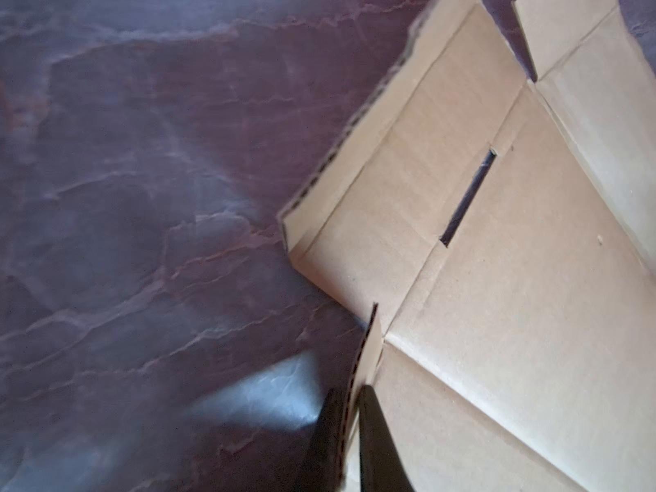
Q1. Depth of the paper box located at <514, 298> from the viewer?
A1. 13.8 centimetres

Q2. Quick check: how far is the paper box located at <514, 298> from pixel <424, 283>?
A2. 5.8 centimetres

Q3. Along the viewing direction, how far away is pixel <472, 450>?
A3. 12.7 centimetres

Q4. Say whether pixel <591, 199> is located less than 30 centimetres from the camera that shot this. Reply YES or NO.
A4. YES

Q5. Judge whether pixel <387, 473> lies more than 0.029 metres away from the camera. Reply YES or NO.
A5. YES

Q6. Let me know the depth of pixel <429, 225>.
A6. 12.3 centimetres

